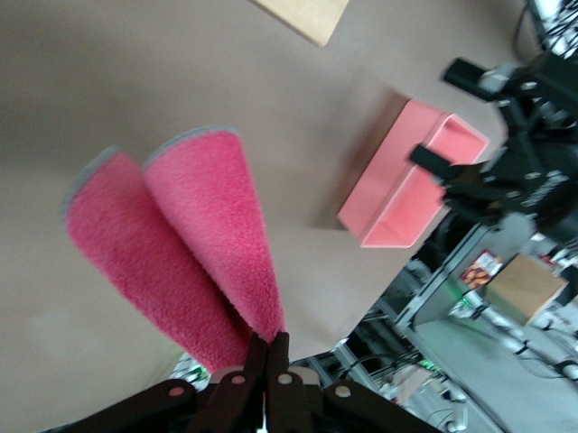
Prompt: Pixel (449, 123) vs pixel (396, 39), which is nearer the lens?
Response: pixel (396, 39)

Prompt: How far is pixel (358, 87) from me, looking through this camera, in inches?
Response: about 25.2 in

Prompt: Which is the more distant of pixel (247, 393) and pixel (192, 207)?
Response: pixel (192, 207)

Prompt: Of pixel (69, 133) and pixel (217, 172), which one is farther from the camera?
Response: pixel (69, 133)

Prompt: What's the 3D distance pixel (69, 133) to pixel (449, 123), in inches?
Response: about 29.4 in

